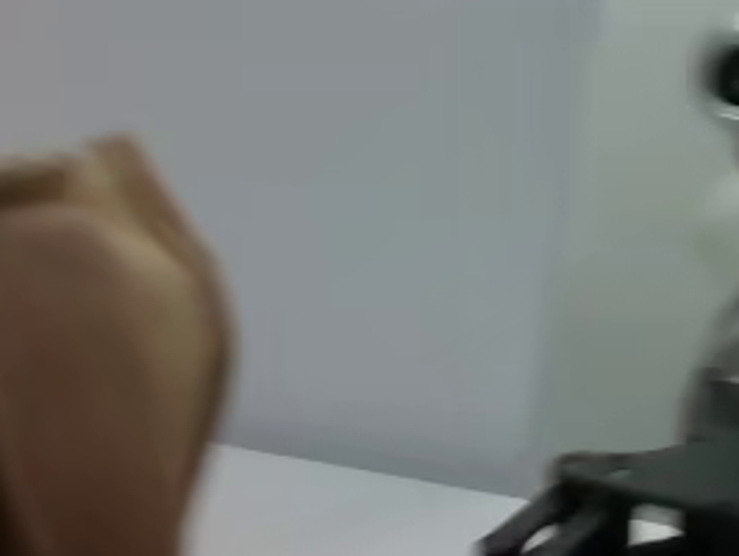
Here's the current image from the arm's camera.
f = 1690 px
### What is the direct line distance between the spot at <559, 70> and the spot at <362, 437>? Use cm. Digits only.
23.3

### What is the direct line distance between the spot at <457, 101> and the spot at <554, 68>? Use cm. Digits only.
5.5

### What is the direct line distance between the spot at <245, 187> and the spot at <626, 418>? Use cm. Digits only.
116.7

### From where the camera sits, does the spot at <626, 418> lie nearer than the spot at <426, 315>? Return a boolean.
False

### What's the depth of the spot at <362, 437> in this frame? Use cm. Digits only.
95.5

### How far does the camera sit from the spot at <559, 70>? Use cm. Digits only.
90.1

